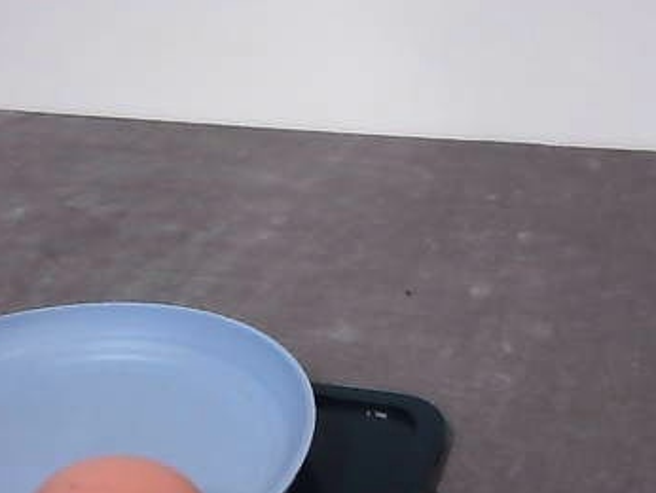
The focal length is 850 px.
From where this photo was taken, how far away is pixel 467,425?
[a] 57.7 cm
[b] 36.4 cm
b
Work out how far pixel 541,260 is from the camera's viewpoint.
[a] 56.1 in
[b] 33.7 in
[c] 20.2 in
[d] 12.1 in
c
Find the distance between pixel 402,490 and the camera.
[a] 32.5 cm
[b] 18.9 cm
a
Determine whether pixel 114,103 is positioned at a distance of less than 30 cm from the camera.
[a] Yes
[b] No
b
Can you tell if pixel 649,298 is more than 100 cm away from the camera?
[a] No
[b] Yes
a
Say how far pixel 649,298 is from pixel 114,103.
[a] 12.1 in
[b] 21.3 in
b
